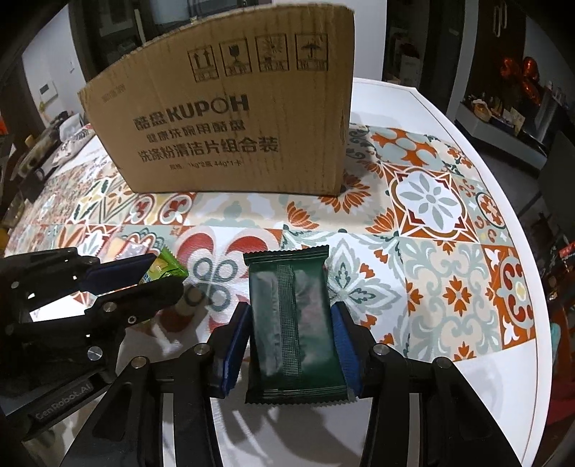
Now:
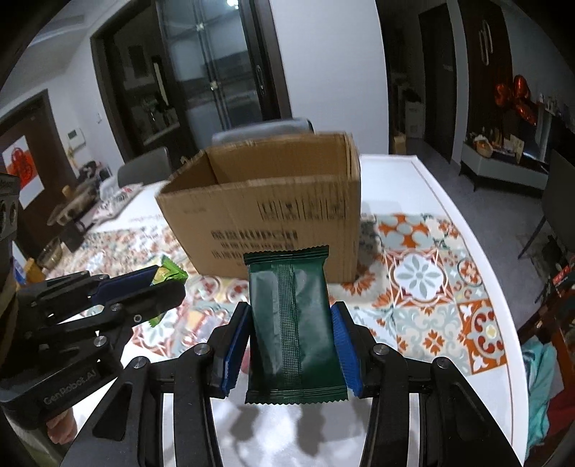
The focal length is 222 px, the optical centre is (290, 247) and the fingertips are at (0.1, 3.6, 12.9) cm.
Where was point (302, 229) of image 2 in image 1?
[256, 89]
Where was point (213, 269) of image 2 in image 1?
[147, 182]
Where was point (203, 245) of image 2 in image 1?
[129, 147]
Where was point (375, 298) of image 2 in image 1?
[371, 219]
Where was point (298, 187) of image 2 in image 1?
[250, 15]
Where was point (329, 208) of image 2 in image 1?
[300, 49]
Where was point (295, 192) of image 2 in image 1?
[244, 23]
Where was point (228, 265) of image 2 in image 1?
[163, 174]
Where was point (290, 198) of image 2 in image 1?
[236, 36]
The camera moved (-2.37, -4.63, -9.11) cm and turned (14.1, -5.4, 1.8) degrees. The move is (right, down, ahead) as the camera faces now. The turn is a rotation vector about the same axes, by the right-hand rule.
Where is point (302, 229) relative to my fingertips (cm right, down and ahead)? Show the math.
Same point in image 1: (256, 89)
Lens distortion: too large to triangulate
Estimated depth ≈ 22.0 cm
Right of the camera = (x − centre x) × depth / focal length = (302 − 290) × 22.0 / 222 = 1.2 cm
Down from the camera = (y − centre y) × depth / focal length = (229 − 247) × 22.0 / 222 = -1.8 cm
From the fingertips = (right, down, depth) − fingertips = (1.2, -1.8, 22.0) − (0.1, 3.6, 12.9) = (1.1, -5.4, 9.1) cm
Between the fingers? no
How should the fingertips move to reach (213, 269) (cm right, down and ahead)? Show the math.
Same point in image 1: (147, 182)
Lens distortion: too large to triangulate
Estimated depth ≈ 30.6 cm
Right of the camera ≈ -11.1 cm
Down from the camera ≈ 3.1 cm
From the fingertips = (right, down, depth) − fingertips = (-11.1, 3.1, 30.6) − (0.1, 3.6, 12.9) = (-11.2, -0.5, 17.7) cm
Between the fingers? no
